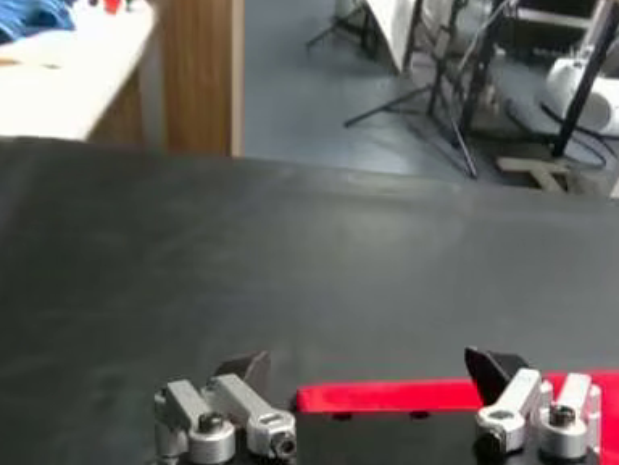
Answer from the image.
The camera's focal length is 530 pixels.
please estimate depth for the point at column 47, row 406 27.9 centimetres.
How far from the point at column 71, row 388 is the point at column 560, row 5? 416.5 centimetres.
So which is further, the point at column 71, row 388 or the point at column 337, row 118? The point at column 337, row 118.
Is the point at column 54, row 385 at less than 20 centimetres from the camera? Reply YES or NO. NO.
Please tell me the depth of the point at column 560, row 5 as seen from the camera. 359.7 centimetres.
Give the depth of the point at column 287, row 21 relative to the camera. 360.7 centimetres.
